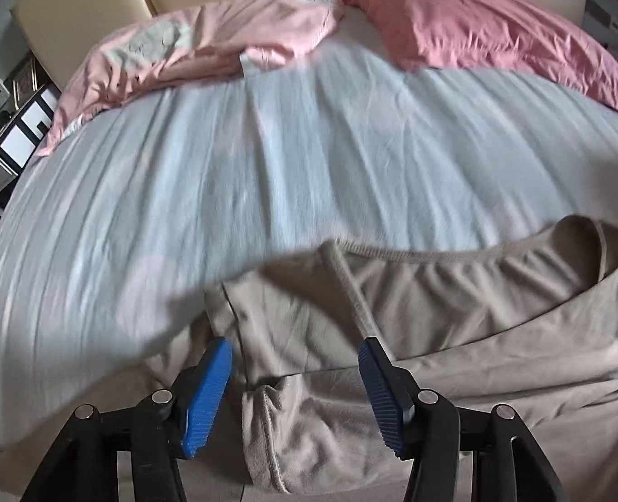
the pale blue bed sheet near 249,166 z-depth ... 9.3 inches
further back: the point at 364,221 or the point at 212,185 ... The point at 212,185
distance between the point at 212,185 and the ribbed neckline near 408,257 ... 6.8 inches
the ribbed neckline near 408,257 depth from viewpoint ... 7.0 inches
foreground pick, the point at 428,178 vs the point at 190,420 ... The point at 190,420
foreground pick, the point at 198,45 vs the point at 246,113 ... The point at 246,113
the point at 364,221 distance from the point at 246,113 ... 7.5 inches
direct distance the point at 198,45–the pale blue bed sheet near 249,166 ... 13.8 inches
